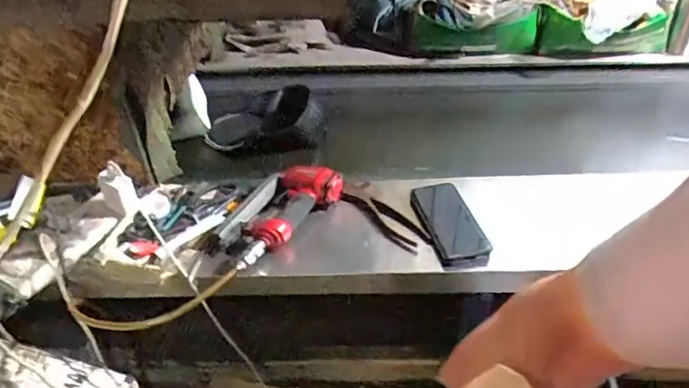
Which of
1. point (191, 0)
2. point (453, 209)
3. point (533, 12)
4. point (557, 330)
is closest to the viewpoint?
point (557, 330)

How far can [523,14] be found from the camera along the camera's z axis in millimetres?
1162

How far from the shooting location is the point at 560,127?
1184mm

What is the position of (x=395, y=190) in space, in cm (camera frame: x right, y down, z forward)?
(8.8, -0.6, 96.8)

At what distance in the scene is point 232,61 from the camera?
52.00 inches

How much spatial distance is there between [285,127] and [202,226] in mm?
348

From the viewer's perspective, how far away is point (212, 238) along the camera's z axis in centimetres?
87.9

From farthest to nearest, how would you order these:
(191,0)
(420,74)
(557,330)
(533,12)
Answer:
(420,74) > (533,12) > (191,0) > (557,330)

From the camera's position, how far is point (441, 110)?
4.062 feet

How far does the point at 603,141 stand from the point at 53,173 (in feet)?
3.470

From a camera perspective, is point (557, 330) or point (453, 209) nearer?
point (557, 330)

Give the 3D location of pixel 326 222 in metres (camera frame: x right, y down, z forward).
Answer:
(-0.029, 0.046, 0.925)

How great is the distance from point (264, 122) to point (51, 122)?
41.4 cm

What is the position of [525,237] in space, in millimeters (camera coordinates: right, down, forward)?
(297, 71, 910)

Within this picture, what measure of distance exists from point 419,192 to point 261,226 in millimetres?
270

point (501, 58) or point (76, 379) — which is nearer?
point (76, 379)

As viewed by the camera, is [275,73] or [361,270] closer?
[361,270]

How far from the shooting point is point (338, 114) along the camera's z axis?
1.218 m

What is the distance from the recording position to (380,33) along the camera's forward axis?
1.282 metres

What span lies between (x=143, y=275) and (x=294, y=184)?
0.276 meters

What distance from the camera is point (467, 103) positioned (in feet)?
4.054

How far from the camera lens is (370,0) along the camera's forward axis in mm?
1249

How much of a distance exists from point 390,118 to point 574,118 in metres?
0.391
